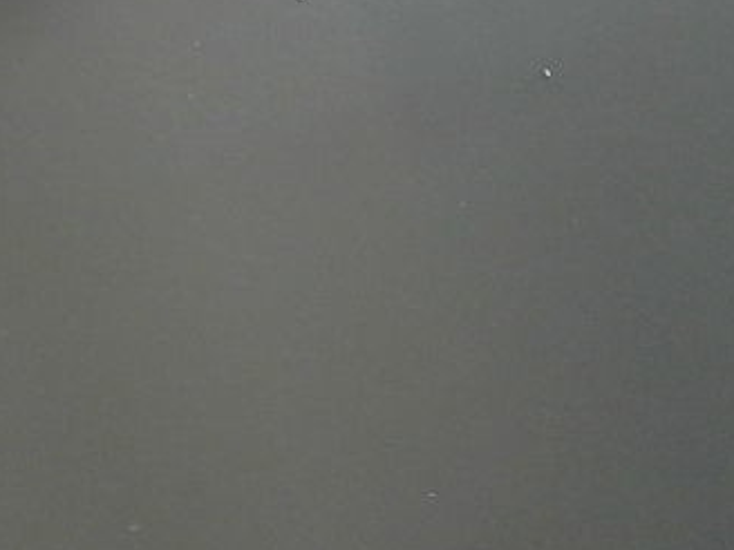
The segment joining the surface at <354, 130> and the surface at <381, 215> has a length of 1.5 inches.
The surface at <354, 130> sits 17.0 inches from the camera.
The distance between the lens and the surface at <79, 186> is 15.7 inches.
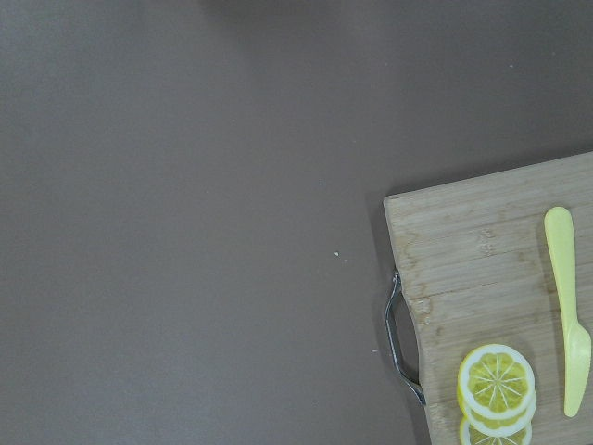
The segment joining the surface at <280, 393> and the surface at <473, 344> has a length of 6.4 inches.
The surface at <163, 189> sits 13.9 inches from the camera.
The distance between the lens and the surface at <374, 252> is 14.0 inches.
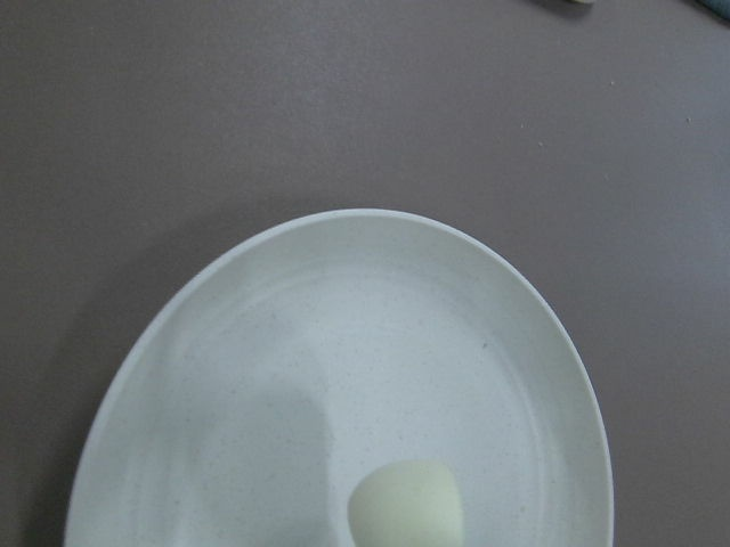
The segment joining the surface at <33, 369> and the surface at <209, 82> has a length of 4.6 inches.
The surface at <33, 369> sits 6.0 inches from the camera.
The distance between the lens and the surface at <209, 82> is 7.9 inches.
